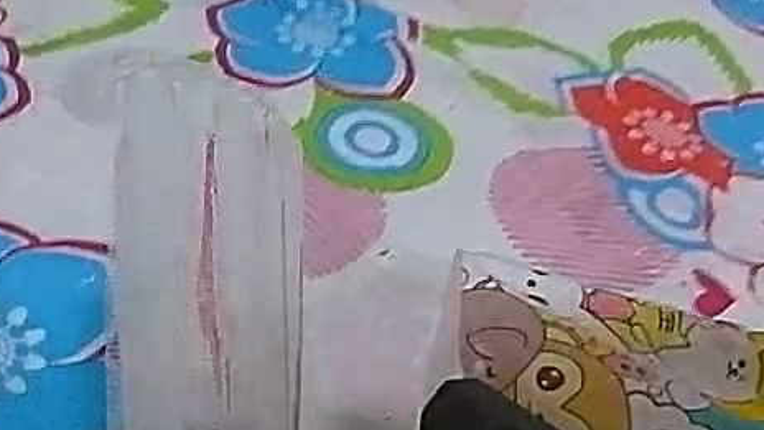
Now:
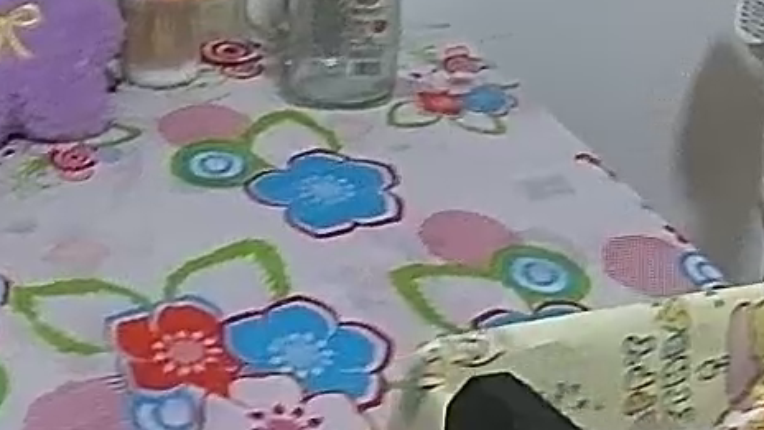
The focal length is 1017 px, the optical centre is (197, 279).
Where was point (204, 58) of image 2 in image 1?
out of view
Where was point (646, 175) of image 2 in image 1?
out of view
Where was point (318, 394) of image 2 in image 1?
out of view
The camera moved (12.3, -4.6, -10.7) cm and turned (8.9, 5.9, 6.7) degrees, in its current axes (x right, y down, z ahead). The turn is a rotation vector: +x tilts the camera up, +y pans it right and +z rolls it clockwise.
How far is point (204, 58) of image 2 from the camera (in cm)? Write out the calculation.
In image 1: out of view, so can't triangulate
Depth by eye ≈ 70.6 cm
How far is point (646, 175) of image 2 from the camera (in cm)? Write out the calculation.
In image 1: out of view, so can't triangulate
Depth by eye ≈ 91.9 cm
